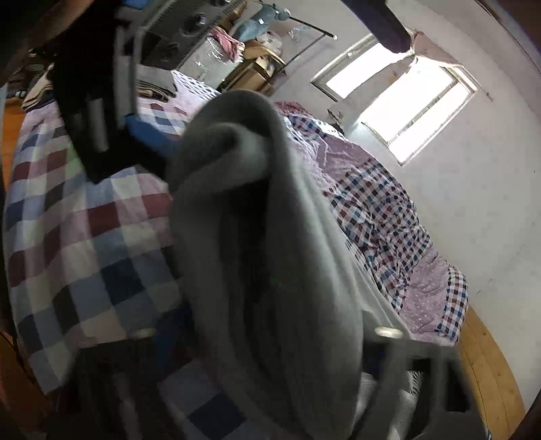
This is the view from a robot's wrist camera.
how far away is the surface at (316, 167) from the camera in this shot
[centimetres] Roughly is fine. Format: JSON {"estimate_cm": 78}
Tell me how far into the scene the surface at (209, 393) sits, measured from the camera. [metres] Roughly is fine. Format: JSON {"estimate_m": 0.09}
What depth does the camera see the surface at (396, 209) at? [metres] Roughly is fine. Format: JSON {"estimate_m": 0.85}
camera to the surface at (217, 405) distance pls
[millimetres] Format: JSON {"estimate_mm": 87}
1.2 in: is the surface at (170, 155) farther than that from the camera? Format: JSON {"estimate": true}
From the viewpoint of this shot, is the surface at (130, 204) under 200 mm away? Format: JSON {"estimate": true}
